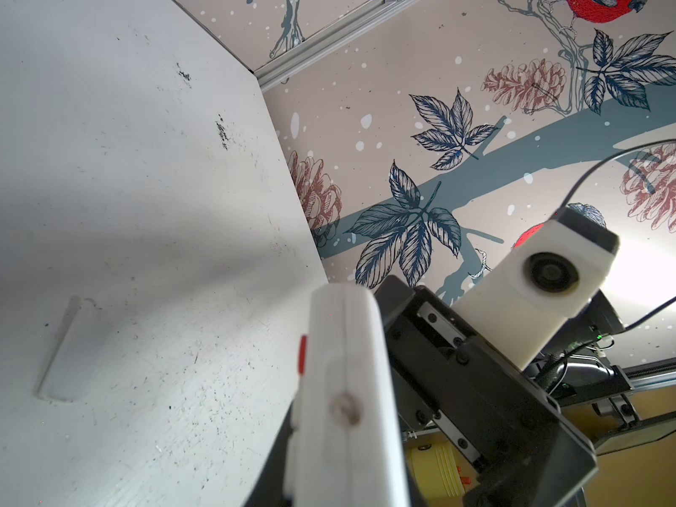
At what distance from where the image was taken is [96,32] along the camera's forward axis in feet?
0.98

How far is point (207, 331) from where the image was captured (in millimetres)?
315

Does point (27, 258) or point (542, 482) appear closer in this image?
point (542, 482)

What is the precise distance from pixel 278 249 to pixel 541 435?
469 millimetres

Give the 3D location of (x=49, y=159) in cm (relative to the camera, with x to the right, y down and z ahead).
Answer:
(-22.6, -6.9, 21.7)

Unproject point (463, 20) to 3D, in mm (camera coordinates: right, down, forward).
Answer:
(299, -522, 676)

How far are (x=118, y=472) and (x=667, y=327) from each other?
40.78 inches

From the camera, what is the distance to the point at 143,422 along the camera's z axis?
0.22 m

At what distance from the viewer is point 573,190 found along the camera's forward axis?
65.0 centimetres

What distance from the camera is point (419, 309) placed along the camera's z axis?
0.19 m

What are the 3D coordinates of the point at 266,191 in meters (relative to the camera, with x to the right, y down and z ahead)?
(-0.147, -0.119, 0.581)

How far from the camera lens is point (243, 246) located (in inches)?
17.21

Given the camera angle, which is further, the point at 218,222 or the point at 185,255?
the point at 218,222

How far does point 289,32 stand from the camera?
27.34 inches

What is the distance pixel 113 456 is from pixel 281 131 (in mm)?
773

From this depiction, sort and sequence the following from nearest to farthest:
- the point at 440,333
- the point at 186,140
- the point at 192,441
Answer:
the point at 440,333, the point at 192,441, the point at 186,140

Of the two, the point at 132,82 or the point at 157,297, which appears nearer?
the point at 157,297

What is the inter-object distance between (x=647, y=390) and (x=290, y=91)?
1149 millimetres

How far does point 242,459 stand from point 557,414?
0.30 metres

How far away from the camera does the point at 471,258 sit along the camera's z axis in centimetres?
74.0

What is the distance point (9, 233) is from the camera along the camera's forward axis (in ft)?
0.59

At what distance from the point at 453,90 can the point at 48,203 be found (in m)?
0.78

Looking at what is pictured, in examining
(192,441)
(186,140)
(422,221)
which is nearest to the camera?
(192,441)
